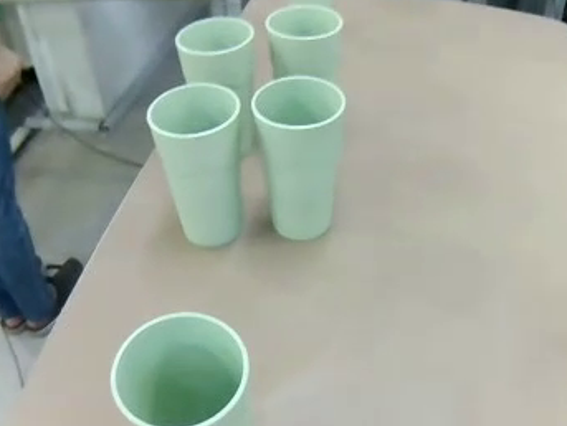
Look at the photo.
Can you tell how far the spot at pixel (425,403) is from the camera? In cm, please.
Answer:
50.8cm.
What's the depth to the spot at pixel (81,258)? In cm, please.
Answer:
189.9cm.
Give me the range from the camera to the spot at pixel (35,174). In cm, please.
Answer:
224.9cm.
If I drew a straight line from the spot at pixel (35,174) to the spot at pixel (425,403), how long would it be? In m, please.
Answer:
2.094m.
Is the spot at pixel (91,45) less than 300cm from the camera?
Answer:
Yep.
